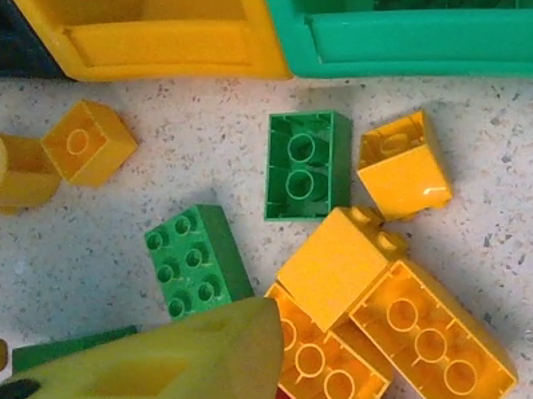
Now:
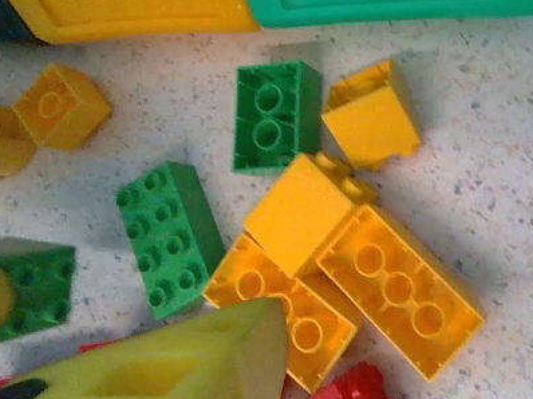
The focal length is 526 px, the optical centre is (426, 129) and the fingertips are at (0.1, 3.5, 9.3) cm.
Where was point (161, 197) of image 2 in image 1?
[191, 241]
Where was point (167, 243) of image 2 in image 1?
[198, 289]
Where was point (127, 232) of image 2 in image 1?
[157, 274]
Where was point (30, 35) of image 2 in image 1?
[59, 72]
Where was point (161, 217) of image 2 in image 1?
[192, 262]
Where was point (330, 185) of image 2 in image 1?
[364, 240]
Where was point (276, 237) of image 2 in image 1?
[309, 289]
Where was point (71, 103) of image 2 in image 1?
[100, 142]
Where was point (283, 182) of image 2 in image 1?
[317, 236]
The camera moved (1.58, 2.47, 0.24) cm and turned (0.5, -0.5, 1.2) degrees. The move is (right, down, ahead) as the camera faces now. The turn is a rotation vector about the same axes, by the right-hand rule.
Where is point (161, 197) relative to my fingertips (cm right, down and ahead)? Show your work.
Same point in image 1: (191, 241)
Lens distortion: small
Without the rotation = (191, 241) rotated by (-0.5, 0.5, -1.2) degrees = (198, 250)
Disparity in y = 250 − 197 = 53 px
Pixels from centre = 250 − 129 = 121 px
Depth = (focal length × move down − pixels from centre × move ahead) ÷ disparity = (526 × 2.47 − 121 × 0.24) ÷ 53 = (1299.22 − 29.04) ÷ 53 = 1270.18 ÷ 53 = 24.0 cm
Right of the camera = (x − centre x) × depth ÷ focal length = (161 − 426) × 24.0 ÷ 526 = -12.1 cm
Down from the camera = (y − centre y) × depth ÷ focal length = (197 − 129) × 24.0 ÷ 526 = 3.1 cm
Offset = (right, down, depth) − fingertips = (-12.1, 3.1, 24.0) − (0.1, 3.5, 9.3) = (-12.2, -0.4, 14.7) cm
Is that point where the fingertips would close? no
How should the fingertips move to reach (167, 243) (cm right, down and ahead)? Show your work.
Same point in image 1: (198, 289)
Lens distortion: small
Without the rotation = (198, 289) rotated by (-0.5, 0.5, -1.2) degrees = (206, 298)
Disparity in y = 298 − 243 = 55 px
Pixels from centre = 298 − 129 = 169 px
Depth = (focal length × move down − pixels from centre × move ahead) ÷ disparity = (526 × 2.47 − 169 × 0.24) ÷ 55 = (1299.22 − 40.56) ÷ 55 = 1258.66 ÷ 55 = 22.9 cm
Right of the camera = (x − centre x) × depth ÷ focal length = (167 − 426) × 22.9 ÷ 526 = -11.3 cm
Down from the camera = (y − centre y) × depth ÷ focal length = (243 − 129) × 22.9 ÷ 526 = 5.0 cm
Offset = (right, down, depth) − fingertips = (-11.3, 5.0, 22.9) − (0.1, 3.5, 9.3) = (-11.4, 1.5, 13.6) cm
Is that point where the fingertips would close? no
